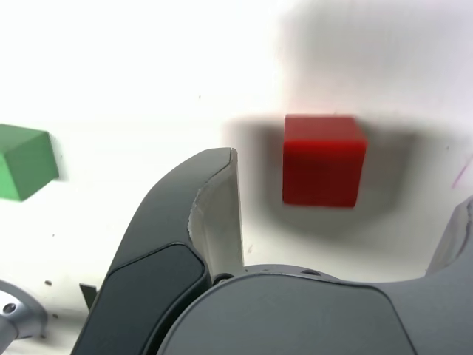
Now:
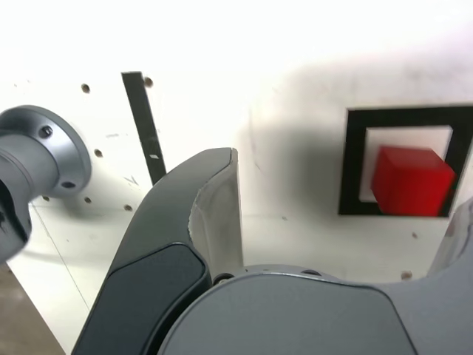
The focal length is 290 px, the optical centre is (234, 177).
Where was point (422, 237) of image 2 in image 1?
out of view
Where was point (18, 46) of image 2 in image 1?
out of view
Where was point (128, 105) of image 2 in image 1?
[83, 299]
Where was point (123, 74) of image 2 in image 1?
[80, 284]
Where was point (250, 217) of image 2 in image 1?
out of view
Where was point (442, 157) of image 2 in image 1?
out of view
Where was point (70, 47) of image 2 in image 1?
[38, 261]
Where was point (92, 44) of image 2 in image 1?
[57, 264]
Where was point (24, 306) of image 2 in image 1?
out of view
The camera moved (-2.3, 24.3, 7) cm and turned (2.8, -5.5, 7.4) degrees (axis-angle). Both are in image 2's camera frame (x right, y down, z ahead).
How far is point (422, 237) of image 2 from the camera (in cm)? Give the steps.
In image 1: out of view, so can't triangulate
Estimated depth ≈ 27.8 cm
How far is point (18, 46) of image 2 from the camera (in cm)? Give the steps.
In image 1: out of view, so can't triangulate
Estimated depth ≈ 25.8 cm
